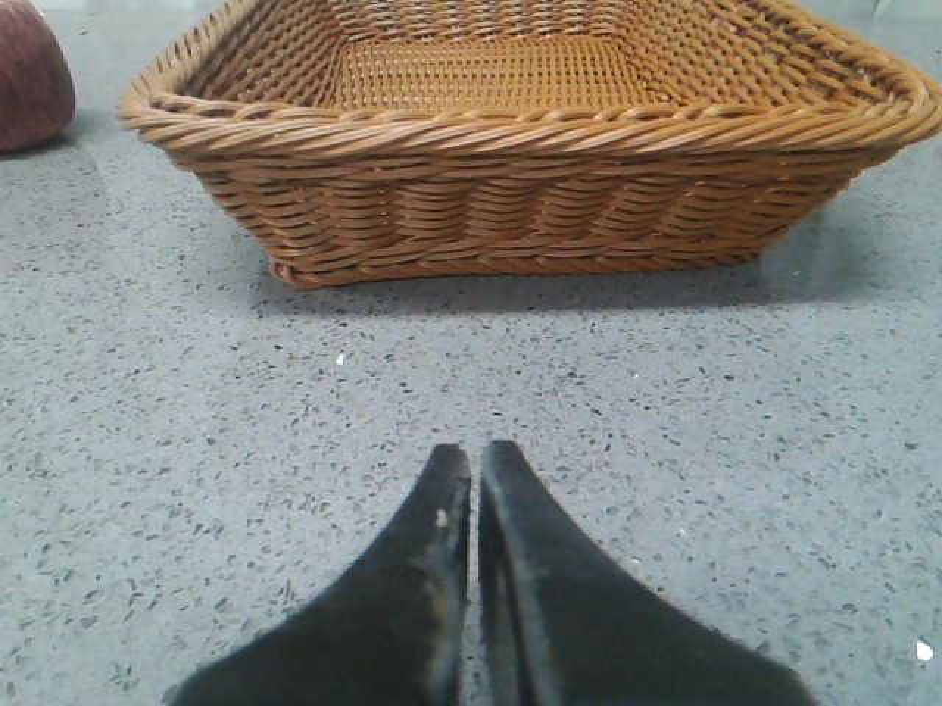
Is less or more of the red apple found on the photo's left half than on its right half?
(1) less
(2) more

2

Which side of centre, left or right, is the only one the red apple is present in?
(1) right
(2) left

2

